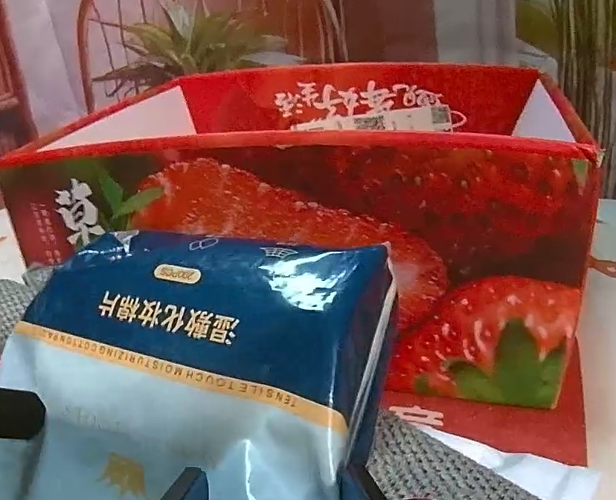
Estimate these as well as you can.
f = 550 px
Between point x=530, y=305 and point x=34, y=77, the greater distance from the camera belongs to point x=34, y=77.
Taking depth into account, the strawberry box seen at x=299, y=216 and point x=530, y=305 are 108mm apart.
The strawberry box seen at x=299, y=216 is at a depth of 244mm.
From the lens, point x=296, y=96 is about 461mm away.
The camera is separated from point x=63, y=74 by 839mm.
Seen from the camera, point x=288, y=33 lies further off than point x=414, y=91 by about 268mm.
The direct distance between point x=536, y=265 and point x=288, y=33 works out to 570mm.
Seen from the camera, point x=536, y=265 lies at a depth of 222mm.
